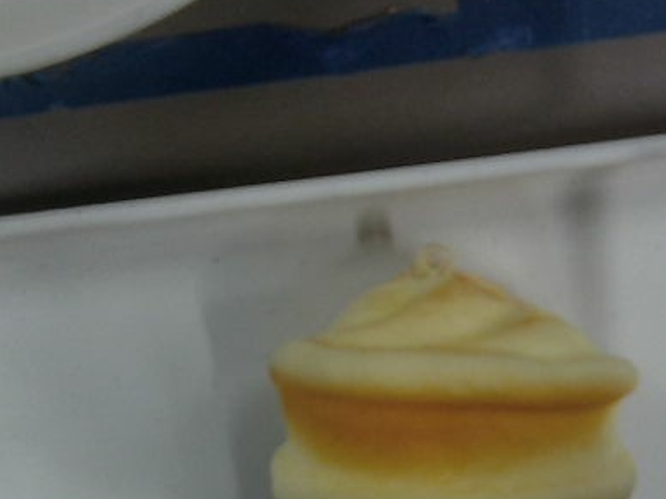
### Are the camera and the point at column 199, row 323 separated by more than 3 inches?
Yes

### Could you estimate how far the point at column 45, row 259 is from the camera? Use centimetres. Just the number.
14.8

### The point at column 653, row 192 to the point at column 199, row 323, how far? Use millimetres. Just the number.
85

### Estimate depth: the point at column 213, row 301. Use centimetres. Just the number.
14.8

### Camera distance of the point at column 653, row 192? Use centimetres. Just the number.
13.8

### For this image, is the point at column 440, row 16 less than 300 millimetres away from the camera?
Yes

